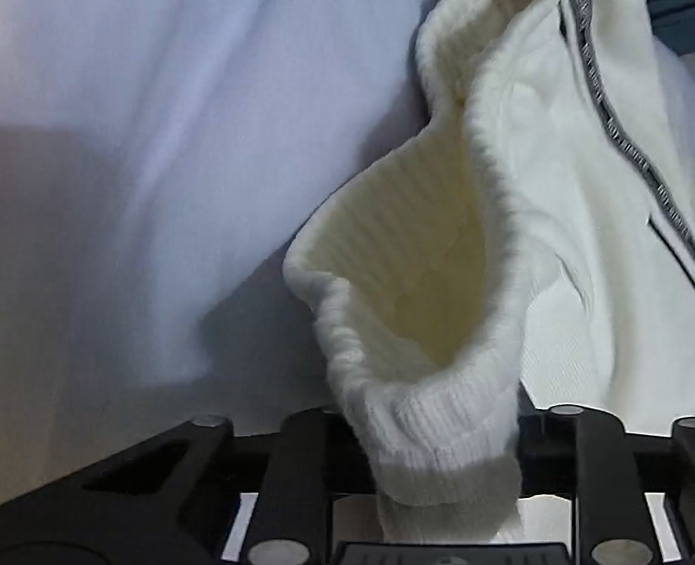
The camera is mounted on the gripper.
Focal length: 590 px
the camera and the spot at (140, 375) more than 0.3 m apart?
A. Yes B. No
B. No
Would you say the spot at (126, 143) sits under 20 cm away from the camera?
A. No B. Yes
B. Yes
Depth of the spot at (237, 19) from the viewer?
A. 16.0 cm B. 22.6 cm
A. 16.0 cm
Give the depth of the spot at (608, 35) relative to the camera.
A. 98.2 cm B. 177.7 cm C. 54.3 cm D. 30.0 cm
D. 30.0 cm
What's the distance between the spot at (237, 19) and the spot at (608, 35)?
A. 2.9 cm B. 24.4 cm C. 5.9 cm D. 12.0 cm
B. 24.4 cm
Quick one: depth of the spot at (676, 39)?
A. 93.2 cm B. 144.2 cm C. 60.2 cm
B. 144.2 cm
